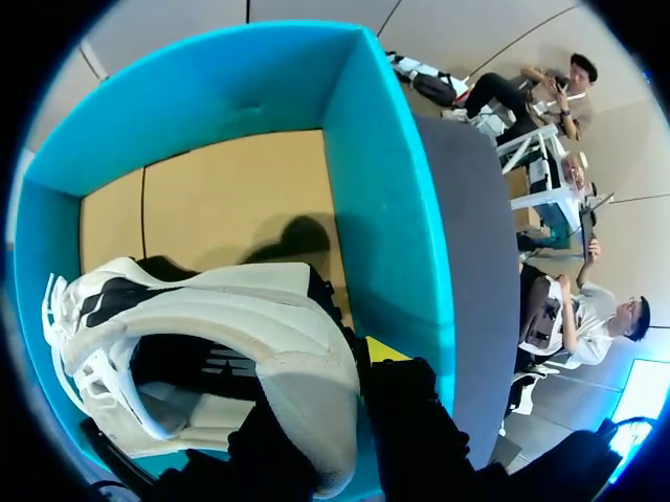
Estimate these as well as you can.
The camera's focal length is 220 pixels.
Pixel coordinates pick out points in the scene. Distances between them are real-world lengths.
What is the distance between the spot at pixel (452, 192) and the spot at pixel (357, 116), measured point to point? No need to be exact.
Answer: ~196mm
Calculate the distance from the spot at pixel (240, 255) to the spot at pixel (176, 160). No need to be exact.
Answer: ~132mm
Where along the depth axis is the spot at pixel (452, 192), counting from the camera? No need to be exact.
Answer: ~264mm
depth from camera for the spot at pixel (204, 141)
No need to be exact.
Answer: ~165mm
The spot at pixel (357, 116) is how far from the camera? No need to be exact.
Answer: ~121mm
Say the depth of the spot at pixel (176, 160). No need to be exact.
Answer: ~163mm
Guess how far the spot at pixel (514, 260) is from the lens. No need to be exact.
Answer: ~304mm
